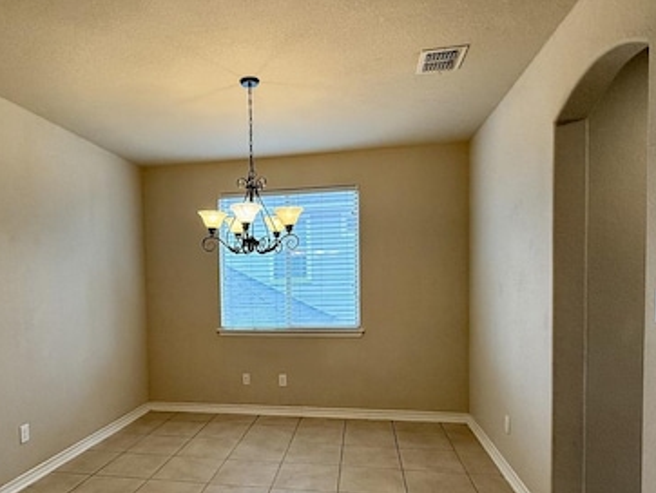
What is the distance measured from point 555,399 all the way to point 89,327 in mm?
3457

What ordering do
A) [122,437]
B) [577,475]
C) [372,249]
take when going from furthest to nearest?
[372,249]
[122,437]
[577,475]

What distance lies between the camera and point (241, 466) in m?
3.14

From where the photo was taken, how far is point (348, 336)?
4.52 m

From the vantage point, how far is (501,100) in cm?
353

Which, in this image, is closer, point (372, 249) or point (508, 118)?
point (508, 118)

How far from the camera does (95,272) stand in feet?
12.4

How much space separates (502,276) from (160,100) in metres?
2.69

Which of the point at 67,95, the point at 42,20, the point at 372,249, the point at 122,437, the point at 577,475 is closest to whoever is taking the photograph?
the point at 42,20

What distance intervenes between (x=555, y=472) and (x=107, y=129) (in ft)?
12.6

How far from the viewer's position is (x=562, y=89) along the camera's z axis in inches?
97.8

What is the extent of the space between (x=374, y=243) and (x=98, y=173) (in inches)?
105

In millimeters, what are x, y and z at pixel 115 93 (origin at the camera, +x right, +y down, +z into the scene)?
(-1399, -970, 2898)

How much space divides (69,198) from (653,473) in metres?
3.91

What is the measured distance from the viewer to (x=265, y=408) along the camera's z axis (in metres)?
4.51

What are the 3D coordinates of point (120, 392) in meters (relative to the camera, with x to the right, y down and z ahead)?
(-2.05, 1.43, 4.03)

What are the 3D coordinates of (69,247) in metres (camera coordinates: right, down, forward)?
(-2.13, 0.02, 3.45)

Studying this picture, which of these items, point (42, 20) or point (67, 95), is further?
point (67, 95)

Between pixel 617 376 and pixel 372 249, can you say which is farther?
pixel 372 249

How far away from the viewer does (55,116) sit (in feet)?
10.6

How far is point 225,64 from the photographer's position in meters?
2.64

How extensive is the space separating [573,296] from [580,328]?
17 centimetres

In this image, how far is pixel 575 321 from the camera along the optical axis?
2.49 metres
